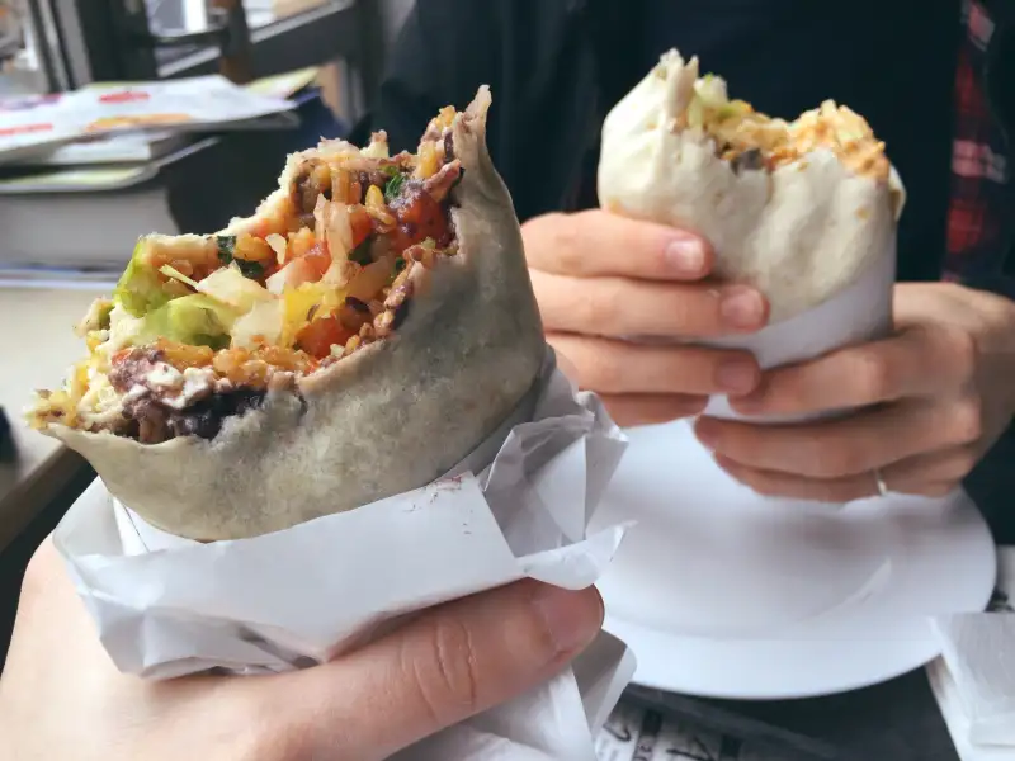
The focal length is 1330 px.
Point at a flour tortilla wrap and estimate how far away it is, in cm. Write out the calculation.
Position in the image: (359, 392)
Edge pixels: (165, 529), (527, 270)
Span in pixels = sqrt((527 - 165)^2 + (529 - 270)^2) = 445 px
True span ≈ 8.0 cm
Depth = focal length * true span / span in pixels = 1330 * 8.0 / 445 = 23.9 cm
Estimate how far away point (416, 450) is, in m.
0.241
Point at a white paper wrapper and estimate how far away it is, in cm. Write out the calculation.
Position in the image: (820, 329)
Edge pixels: (703, 412), (893, 280)
Span in pixels = sqrt((893 - 703)^2 + (412 - 280)^2) = 231 px
True span ≈ 6.8 cm
Depth = focal length * true span / span in pixels = 1330 * 6.8 / 231 = 39.2 cm
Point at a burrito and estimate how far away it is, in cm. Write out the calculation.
Position in the image: (310, 343)
Edge pixels: (93, 464), (515, 225)
Span in pixels = sqrt((515 - 93)^2 + (464 - 225)^2) = 485 px
True span ≈ 8.9 cm
Depth = focal length * true span / span in pixels = 1330 * 8.9 / 485 = 24.4 cm
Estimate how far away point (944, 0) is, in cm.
53.2
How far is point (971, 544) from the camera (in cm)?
40.4
